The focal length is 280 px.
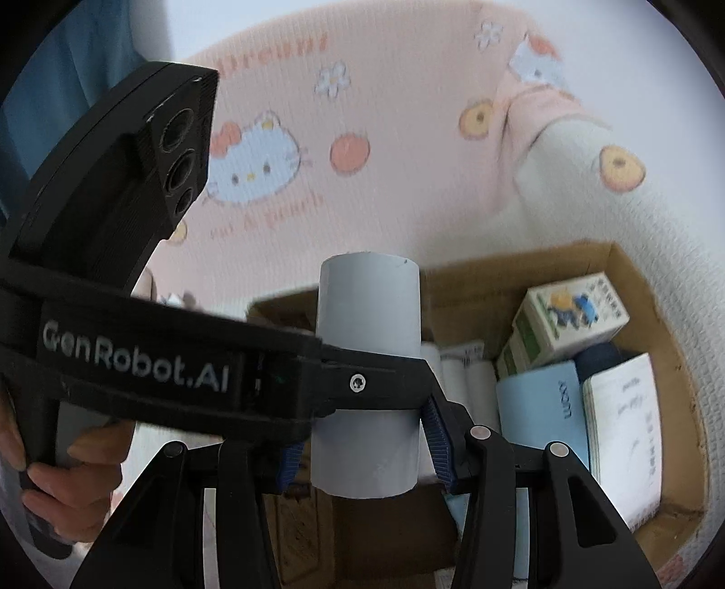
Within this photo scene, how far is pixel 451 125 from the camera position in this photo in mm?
362

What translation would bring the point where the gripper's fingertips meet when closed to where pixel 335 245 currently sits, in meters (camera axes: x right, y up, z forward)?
(-0.047, 0.137, 0.346)

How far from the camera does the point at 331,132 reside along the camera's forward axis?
36.7 centimetres

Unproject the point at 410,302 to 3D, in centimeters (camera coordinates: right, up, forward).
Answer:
(2.0, 0.0, 11.4)

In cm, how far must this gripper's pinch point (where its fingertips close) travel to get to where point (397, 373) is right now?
3.8

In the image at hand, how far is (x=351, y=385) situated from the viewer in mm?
86

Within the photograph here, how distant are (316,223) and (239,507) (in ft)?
1.468

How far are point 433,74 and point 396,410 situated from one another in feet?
1.471

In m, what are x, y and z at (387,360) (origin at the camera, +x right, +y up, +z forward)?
(0.009, -0.019, 0.094)

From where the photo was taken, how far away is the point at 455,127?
36.4 centimetres

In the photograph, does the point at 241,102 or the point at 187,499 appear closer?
the point at 187,499

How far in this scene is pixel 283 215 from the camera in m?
0.438

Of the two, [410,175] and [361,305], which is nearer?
[361,305]

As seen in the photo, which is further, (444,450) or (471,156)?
(471,156)

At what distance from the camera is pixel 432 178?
1.390 ft

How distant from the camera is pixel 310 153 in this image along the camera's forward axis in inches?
15.18

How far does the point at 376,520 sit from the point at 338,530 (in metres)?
0.040

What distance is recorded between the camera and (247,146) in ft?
1.193

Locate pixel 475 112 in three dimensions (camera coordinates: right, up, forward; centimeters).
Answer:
(18.3, 30.9, 34.6)

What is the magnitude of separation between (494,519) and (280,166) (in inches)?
18.41

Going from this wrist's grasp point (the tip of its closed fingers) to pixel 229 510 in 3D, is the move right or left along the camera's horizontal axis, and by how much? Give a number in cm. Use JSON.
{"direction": "left", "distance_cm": 3.1}

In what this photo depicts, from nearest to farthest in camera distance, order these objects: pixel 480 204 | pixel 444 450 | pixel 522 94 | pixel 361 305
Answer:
1. pixel 444 450
2. pixel 361 305
3. pixel 522 94
4. pixel 480 204

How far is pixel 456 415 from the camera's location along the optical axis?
0.086 m

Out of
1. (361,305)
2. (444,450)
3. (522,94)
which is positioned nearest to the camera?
(444,450)

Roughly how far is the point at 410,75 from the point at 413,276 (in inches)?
15.01

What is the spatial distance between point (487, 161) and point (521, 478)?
48.1 cm

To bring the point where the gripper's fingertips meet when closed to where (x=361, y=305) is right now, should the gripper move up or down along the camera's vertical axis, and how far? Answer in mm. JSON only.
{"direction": "up", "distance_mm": 36}
